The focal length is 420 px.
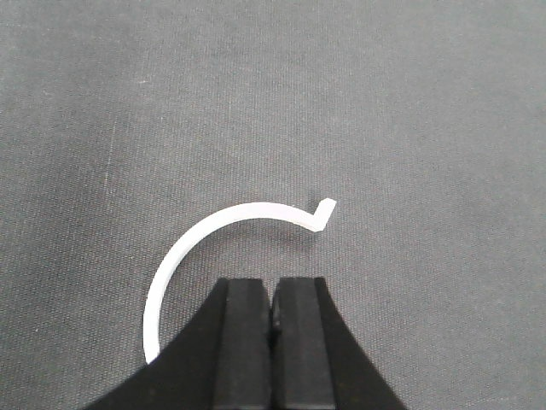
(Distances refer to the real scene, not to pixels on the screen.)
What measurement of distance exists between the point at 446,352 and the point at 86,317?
0.840 ft

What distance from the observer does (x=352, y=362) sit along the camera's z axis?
7.6 cm

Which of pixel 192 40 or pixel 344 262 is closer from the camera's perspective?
pixel 344 262

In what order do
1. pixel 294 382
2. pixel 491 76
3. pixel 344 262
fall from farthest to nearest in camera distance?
1. pixel 491 76
2. pixel 344 262
3. pixel 294 382

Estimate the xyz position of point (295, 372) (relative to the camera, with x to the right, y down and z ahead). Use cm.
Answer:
(0.5, 3.2, 7.3)

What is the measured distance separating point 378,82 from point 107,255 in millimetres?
266

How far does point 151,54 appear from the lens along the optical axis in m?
0.346

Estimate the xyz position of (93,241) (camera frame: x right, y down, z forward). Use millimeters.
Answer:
(-119, 38, 294)

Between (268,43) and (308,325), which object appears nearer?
(308,325)

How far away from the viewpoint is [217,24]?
36.6 centimetres

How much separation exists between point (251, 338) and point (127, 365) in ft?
0.751

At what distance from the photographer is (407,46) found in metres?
0.394

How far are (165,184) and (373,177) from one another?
166 mm

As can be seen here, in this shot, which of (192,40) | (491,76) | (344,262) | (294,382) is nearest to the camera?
(294,382)

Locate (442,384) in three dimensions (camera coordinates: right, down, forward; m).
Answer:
(0.128, 0.142, 0.305)

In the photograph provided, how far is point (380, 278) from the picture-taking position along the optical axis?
0.322m

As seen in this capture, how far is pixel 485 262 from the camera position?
0.341 meters

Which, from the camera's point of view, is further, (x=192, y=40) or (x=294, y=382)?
(x=192, y=40)

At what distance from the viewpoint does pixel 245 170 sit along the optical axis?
329 millimetres

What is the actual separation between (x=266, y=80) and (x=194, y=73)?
0.061 m

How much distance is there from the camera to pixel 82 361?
271 mm

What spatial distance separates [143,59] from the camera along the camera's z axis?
34.4 cm
